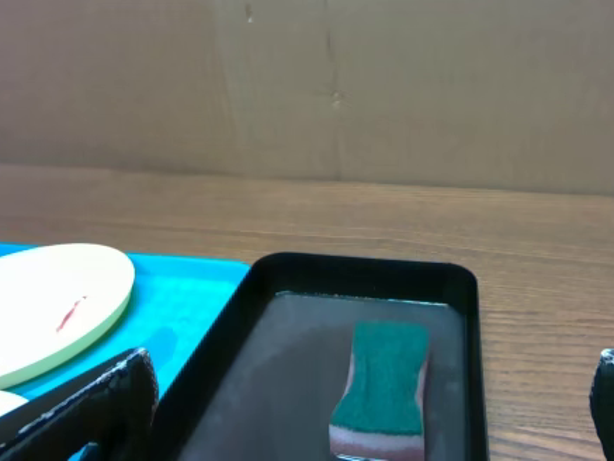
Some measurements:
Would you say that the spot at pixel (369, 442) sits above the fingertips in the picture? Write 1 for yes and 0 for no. 0.
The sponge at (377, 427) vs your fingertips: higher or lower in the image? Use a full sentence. The sponge at (377, 427) is lower in the image.
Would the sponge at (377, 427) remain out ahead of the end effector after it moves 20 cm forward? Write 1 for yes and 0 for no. 0
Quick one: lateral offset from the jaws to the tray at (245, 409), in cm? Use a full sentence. Compared with the fingertips, the tray at (245, 409) sits off to the side by 8.4 cm to the left.
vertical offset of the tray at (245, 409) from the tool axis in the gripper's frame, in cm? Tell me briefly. Shift 17.7 cm down.
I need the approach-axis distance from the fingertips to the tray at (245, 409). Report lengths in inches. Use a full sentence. In the pointing direction, the distance still to close between the jaws and the tray at (245, 409) is 5.7 in.
